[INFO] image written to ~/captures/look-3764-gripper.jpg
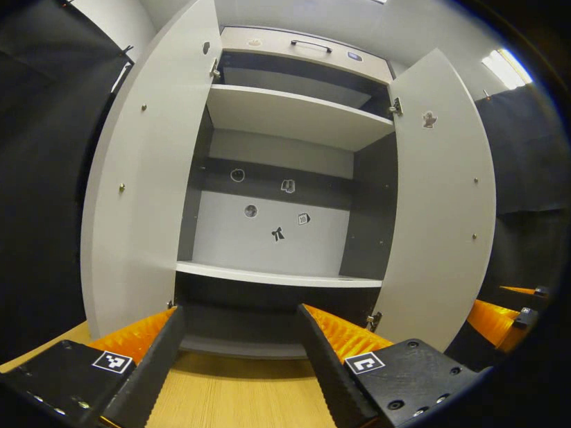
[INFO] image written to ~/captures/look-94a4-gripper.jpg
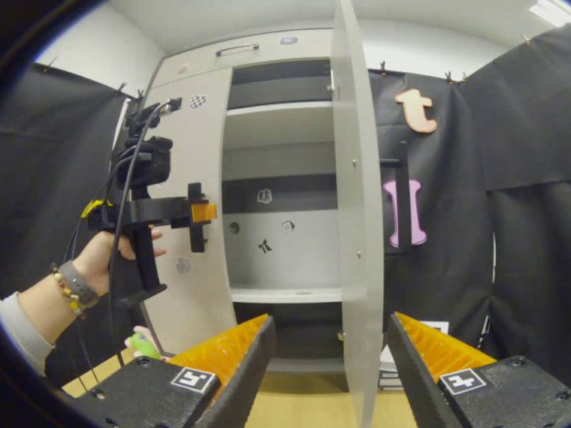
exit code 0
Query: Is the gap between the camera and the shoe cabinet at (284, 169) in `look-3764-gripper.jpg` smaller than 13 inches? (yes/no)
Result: no
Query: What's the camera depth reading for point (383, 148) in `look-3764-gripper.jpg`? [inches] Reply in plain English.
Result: Depth: 20.4 inches.
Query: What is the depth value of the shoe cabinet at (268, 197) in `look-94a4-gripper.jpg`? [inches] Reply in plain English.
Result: 29.7 inches.
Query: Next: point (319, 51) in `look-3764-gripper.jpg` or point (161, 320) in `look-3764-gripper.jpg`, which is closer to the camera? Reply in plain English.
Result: The closer one is point (161, 320) in `look-3764-gripper.jpg`.
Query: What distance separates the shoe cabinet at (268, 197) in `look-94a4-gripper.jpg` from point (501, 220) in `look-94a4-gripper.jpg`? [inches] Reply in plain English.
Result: That's roughly 39.1 inches.
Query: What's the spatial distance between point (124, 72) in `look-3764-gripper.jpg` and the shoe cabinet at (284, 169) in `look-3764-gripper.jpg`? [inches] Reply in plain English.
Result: My estimate is 37.1 inches.
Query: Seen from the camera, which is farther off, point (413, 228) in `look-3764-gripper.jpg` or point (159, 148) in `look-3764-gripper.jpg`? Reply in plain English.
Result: My answer is point (413, 228) in `look-3764-gripper.jpg`.
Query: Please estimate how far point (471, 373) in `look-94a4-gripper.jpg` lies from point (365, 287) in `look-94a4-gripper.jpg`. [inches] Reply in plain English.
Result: ~5.4 inches
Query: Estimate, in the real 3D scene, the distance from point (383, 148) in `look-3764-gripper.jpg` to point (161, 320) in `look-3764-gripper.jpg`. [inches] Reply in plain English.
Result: The distance is about 23.4 inches.
